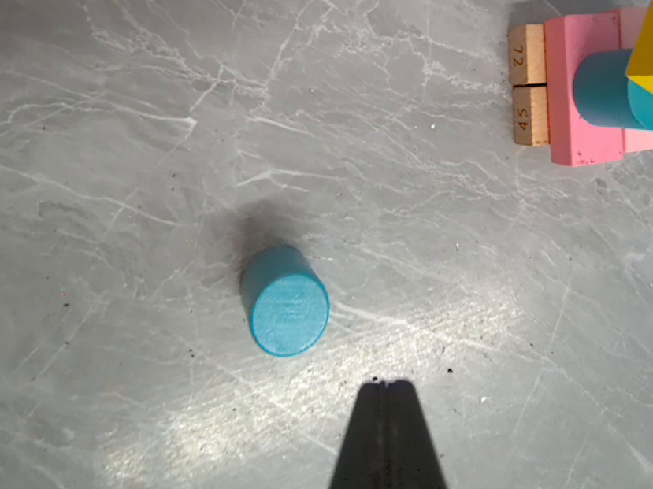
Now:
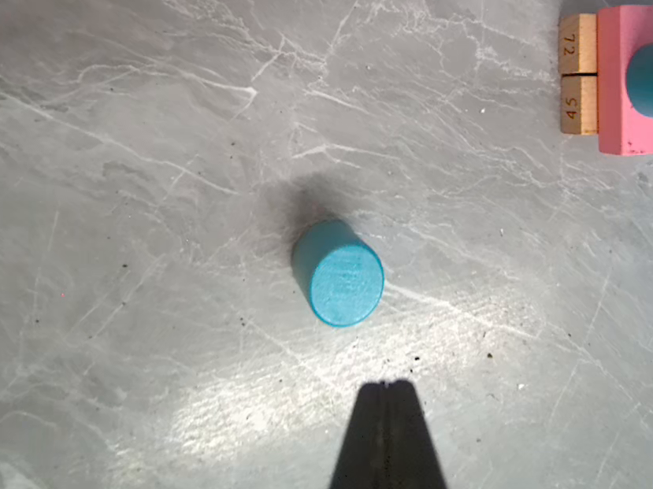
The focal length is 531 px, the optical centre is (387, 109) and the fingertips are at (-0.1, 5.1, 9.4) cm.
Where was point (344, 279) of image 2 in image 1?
[287, 309]
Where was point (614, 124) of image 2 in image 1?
[563, 135]
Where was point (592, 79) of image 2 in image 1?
[542, 89]
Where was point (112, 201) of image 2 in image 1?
[50, 241]
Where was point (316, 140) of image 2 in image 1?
[260, 166]
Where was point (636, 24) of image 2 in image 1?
[581, 33]
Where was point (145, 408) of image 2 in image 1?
[94, 445]
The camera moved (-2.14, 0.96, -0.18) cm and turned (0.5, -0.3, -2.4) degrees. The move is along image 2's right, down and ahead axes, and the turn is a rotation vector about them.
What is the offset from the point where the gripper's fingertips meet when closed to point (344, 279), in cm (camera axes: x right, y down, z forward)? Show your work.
In image 1: (287, 309)
Lens distortion: small
With the camera's turn undone = (287, 309) rotated by (-0.5, 0.3, 2.4) degrees = (281, 310)
Parallax in x = 281 - 344 = -63 px
Pixels from centre = 281 - 387 = -106 px
Depth = (focal length * move right - pixels from centre * move ahead) / parallax = (531 * (-2.14) - (-106) * (-0.18)) / (-63) = (-1136.34 - 19.08) / (-63) = -1155.42 / (-63) = 18.3 cm
Right of the camera: about -1.5 cm
Down from the camera: about 5.5 cm
Offset = (right, down, depth) - fingertips = (-1.5, 5.5, 18.3) - (-0.1, 5.1, 9.4) = (-1.4, 0.4, 8.9) cm
If I closed now, would that point be between the fingertips? no
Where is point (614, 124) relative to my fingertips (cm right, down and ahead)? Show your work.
In image 1: (563, 135)
Lens distortion: small
With the camera's turn undone = (563, 135) rotated by (-0.5, 0.3, 2.4) degrees = (565, 147)
Parallax in x = 565 - 614 = -49 px
Pixels from centre = 565 - 387 = 178 px
Depth = (focal length * move right - pixels from centre * move ahead) / parallax = (531 * (-2.14) - 178 * (-0.18)) / (-49) = (-1136.34 - (-32.04)) / (-49) = -1104.3 / (-49) = 22.5 cm
Right of the camera = (x - centre x) * depth / focal length = (614 - 387) * 22.5 / 531 = 9.6 cm
Down from the camera = (y - centre y) * depth / focal length = (124 - 109) * 22.5 / 531 = 0.6 cm
Offset = (right, down, depth) - fingertips = (9.6, 0.6, 22.5) - (-0.1, 5.1, 9.4) = (9.7, -4.5, 13.1) cm
If I closed now, would that point be between the fingertips? no
